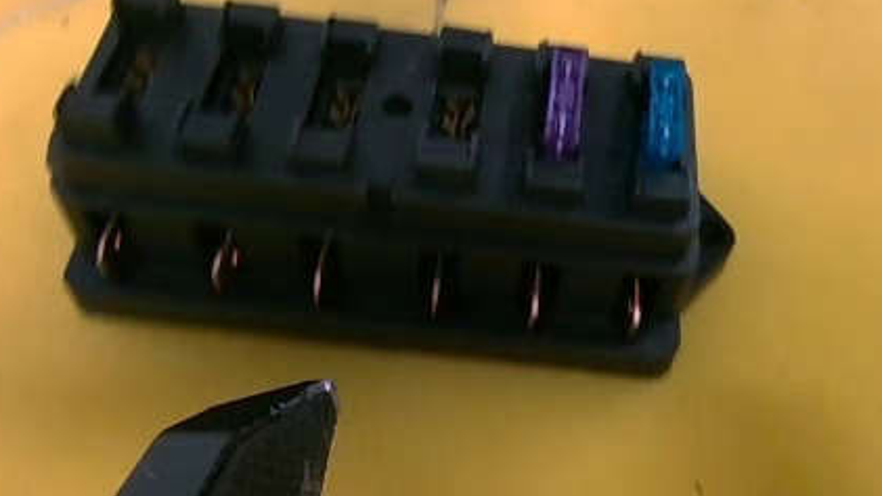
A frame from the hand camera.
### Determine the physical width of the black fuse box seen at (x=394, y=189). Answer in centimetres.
roughly 5.1 centimetres

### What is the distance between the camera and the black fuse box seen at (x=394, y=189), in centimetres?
roughly 12.0 centimetres

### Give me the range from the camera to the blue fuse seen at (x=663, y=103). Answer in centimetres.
roughly 12.9 centimetres

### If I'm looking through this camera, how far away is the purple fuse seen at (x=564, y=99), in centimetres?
roughly 12.6 centimetres

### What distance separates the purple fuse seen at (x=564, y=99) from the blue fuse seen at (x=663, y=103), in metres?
roughly 0.016 metres

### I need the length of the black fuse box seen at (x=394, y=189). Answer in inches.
roughly 4.3 inches

